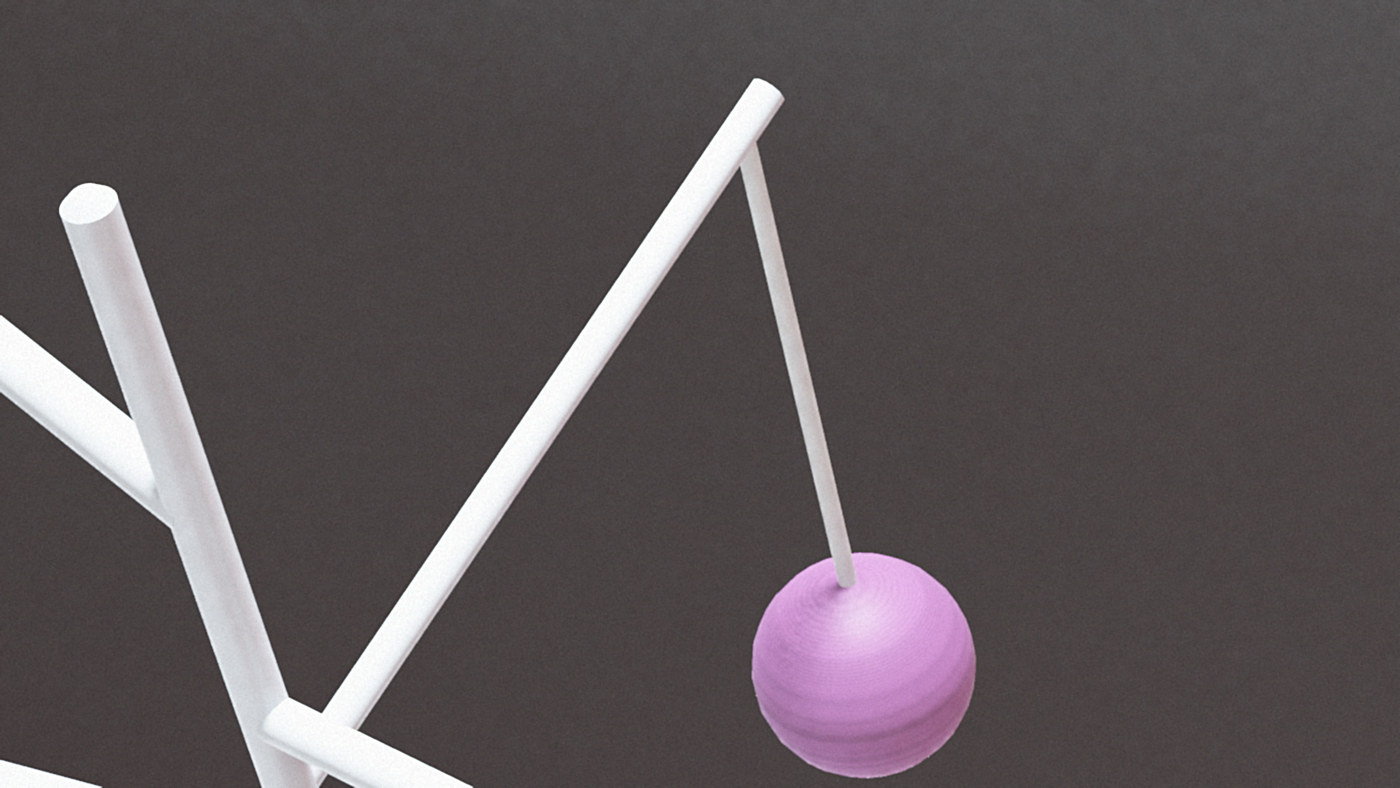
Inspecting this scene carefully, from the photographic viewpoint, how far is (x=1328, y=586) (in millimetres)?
1401

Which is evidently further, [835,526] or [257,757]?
[835,526]

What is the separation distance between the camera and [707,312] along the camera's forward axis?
4.758 feet

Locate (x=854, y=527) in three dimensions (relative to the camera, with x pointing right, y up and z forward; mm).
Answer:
(46, -40, 1485)

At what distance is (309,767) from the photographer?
827 millimetres

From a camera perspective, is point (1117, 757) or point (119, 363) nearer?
point (119, 363)

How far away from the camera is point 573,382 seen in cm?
84.9

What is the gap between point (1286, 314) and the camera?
1336 mm

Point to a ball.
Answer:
(864, 666)

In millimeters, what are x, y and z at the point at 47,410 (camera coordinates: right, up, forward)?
(-105, -3, 795)

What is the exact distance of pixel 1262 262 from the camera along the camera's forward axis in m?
1.327

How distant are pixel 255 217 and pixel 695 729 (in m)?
0.222

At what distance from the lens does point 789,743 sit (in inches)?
37.07

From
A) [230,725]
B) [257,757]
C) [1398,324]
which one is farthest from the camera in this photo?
[230,725]

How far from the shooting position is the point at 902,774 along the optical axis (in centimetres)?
155.5

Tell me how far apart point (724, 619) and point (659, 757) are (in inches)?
3.32

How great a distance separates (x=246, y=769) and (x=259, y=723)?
927mm

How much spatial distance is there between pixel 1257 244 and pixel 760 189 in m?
0.473
